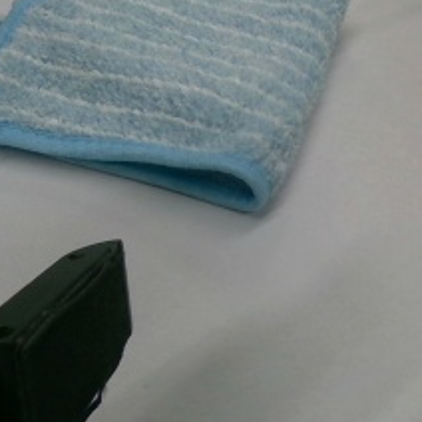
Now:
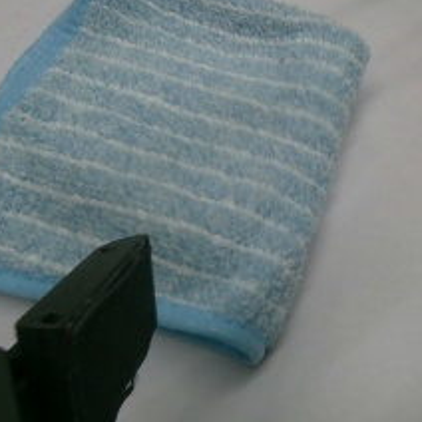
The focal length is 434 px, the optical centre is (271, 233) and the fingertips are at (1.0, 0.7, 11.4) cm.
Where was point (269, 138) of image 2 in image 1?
[267, 42]
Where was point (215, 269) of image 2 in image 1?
[224, 125]
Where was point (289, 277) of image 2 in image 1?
[289, 140]
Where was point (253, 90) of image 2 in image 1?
[253, 8]
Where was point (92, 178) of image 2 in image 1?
[111, 57]
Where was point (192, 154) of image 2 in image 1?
[200, 48]
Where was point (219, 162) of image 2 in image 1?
[225, 55]
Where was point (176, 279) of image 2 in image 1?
[188, 132]
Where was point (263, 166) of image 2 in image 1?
[263, 60]
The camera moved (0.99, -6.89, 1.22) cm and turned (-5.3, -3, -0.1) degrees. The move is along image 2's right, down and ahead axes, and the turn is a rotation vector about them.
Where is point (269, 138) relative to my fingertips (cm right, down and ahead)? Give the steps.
Match in image 1: (267, 42)
Lens distortion: small
With the camera's turn undone = (267, 42) rotated by (5.3, 3, 0.1) degrees = (290, -8)
Shift in y = -8 - 138 = -146 px
Pixels from centre = -8 - 233 = -241 px
Depth = (focal length * move down - pixels from centre * move ahead) / shift = (434 * (-6.89) - (-241) * 1.22) / (-146) = (-2990.26 - (-294.02)) / (-146) = -2696.24 / (-146) = 18.5 cm
Right of the camera = (x - centre x) * depth / focal length = (269 - 271) * 18.5 / 434 = -0.1 cm
Down from the camera = (y - centre y) * depth / focal length = (138 - 233) * 18.5 / 434 = -4.0 cm
From the fingertips = (right, down, depth) - fingertips = (-0.1, -4.0, 18.5) - (1.0, 0.7, 11.4) = (-1.1, -4.7, 7.1) cm
Between the fingers? no
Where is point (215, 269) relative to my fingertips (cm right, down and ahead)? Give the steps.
Match in image 1: (224, 125)
Lens distortion: small
With the camera's turn undone = (224, 125) rotated by (5.3, 3, 0.1) degrees = (246, 82)
Shift in y = 82 - 269 = -187 px
Pixels from centre = 82 - 233 = -151 px
Depth = (focal length * move down - pixels from centre * move ahead) / shift = (434 * (-6.89) - (-151) * 1.22) / (-187) = (-2990.26 - (-184.22)) / (-187) = -2806.04 / (-187) = 15.0 cm
Right of the camera = (x - centre x) * depth / focal length = (215 - 271) * 15.0 / 434 = -1.9 cm
Down from the camera = (y - centre y) * depth / focal length = (269 - 233) * 15.0 / 434 = 1.2 cm
From the fingertips = (right, down, depth) - fingertips = (-1.9, 1.2, 15.0) - (1.0, 0.7, 11.4) = (-2.9, 0.5, 3.6) cm
Between the fingers? no
